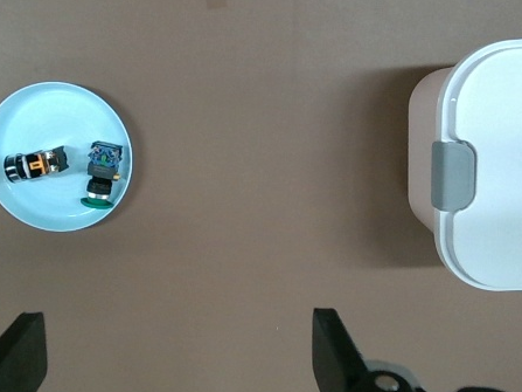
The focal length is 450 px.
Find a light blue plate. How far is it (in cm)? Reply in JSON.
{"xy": [44, 116], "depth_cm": 55.7}
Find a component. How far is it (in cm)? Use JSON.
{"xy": [21, 166], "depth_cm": 53.1}
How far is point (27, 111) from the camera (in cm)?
55.6
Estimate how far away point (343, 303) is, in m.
0.592
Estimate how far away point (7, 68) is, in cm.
55.2
